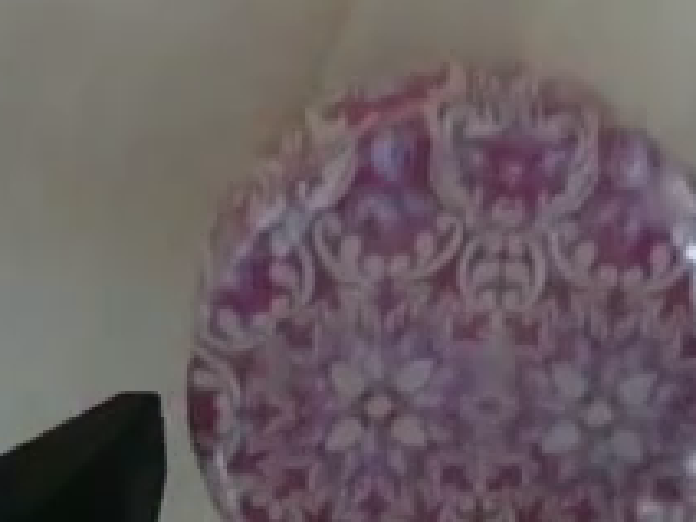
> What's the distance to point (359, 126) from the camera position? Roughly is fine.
It's 0.10 meters away.
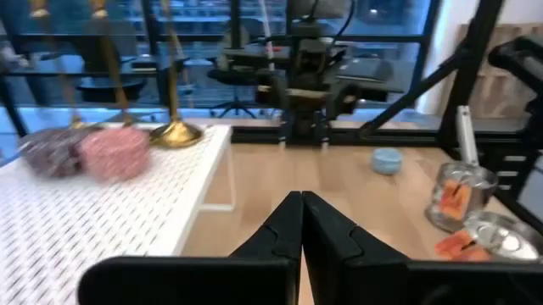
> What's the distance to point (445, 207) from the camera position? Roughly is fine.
It's 0.41 meters away.
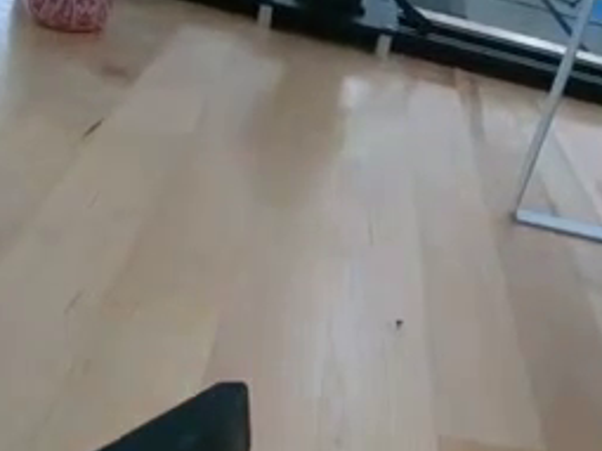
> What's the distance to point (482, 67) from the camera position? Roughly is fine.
It's 0.70 meters away.
